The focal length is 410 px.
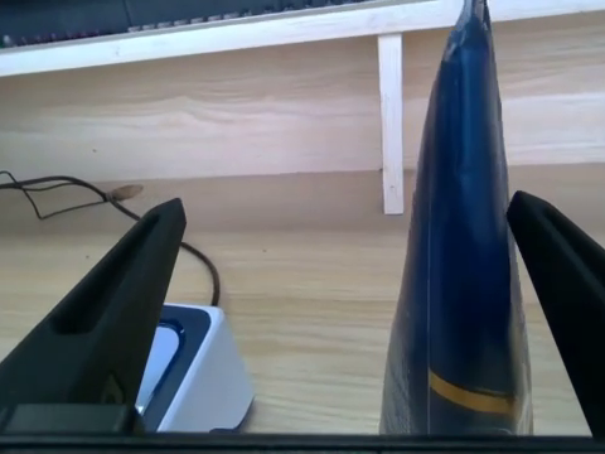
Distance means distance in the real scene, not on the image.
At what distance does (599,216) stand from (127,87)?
491 mm

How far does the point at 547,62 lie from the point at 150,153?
44.3 centimetres

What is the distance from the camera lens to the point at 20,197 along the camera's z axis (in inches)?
21.33

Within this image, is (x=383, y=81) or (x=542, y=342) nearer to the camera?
(x=542, y=342)

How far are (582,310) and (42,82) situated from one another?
0.580 meters

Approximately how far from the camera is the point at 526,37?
36.0 centimetres

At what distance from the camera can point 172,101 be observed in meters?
0.471

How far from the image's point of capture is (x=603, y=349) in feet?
0.262

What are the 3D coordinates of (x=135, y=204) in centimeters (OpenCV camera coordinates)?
(-19.0, -2.5, 47.8)

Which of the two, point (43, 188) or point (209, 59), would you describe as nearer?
point (209, 59)

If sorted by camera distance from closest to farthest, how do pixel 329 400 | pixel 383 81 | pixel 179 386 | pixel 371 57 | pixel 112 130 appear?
pixel 179 386 < pixel 329 400 < pixel 383 81 < pixel 371 57 < pixel 112 130

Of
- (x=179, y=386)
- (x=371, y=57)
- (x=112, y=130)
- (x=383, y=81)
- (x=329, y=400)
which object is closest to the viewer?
(x=179, y=386)

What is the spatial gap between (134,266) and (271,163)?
0.399 m

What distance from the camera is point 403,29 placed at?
311 mm

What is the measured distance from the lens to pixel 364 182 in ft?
1.455

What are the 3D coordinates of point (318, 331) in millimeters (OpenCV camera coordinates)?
(11, 70, 276)

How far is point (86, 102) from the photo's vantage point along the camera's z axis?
0.497 meters

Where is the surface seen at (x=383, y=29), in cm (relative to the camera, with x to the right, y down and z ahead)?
(6.3, -15.2, 31.4)

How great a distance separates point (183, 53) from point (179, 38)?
0.017 meters

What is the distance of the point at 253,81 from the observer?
43.6 cm

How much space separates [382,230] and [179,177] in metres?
0.286

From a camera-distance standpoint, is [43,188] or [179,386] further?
[43,188]

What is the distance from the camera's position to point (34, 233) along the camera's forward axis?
0.451 metres
